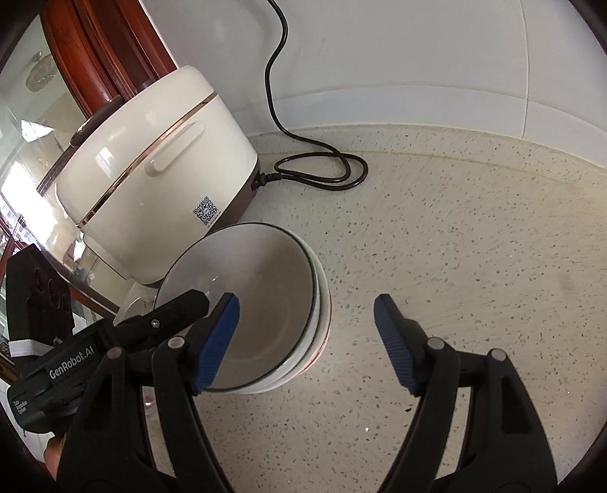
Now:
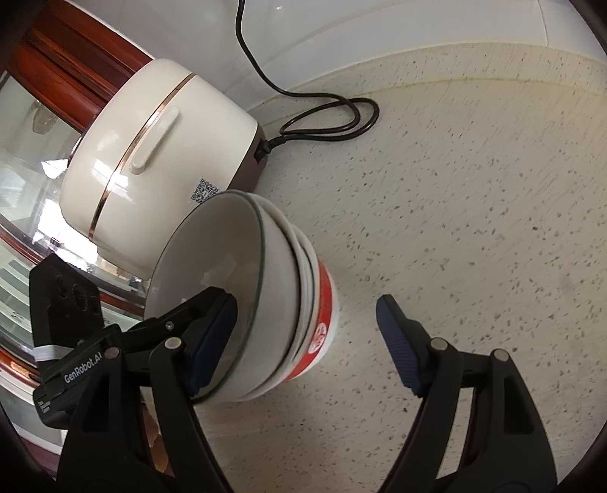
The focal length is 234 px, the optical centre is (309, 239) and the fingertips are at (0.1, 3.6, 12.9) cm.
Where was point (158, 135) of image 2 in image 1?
[182, 145]
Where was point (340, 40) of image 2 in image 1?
[351, 101]
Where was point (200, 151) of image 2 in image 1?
[211, 170]
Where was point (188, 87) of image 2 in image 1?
[211, 103]
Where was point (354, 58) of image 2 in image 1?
[357, 119]
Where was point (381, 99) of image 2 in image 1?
[371, 160]
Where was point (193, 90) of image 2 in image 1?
[214, 108]
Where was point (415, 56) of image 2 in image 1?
[409, 131]
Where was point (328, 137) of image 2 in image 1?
[320, 184]
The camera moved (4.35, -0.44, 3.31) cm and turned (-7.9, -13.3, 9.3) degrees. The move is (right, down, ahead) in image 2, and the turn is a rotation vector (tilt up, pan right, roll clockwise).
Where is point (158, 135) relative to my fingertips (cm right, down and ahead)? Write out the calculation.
In image 1: (182, 145)
Lens distortion: too large to triangulate
Depth by eye ≈ 15.7 cm
Right of the camera ≈ -13.1 cm
Down from the camera ≈ -9.0 cm
From the fingertips = (right, down, depth) - fingertips = (-13.1, -9.0, 15.7) - (0.1, 3.6, 12.9) = (-13.2, -12.6, 2.8) cm
Would closing now pinch that exact spot? no
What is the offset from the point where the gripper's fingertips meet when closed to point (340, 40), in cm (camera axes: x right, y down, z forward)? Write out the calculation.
In image 1: (351, 101)
Lens distortion: too large to triangulate
Depth by eye ≈ 18.4 cm
Right of the camera ≈ 3.4 cm
Down from the camera ≈ -21.8 cm
From the fingertips = (right, down, depth) - fingertips = (3.4, -21.8, 18.4) - (0.1, 3.6, 12.9) = (3.3, -25.4, 5.5) cm
Would closing now pinch that exact spot? no
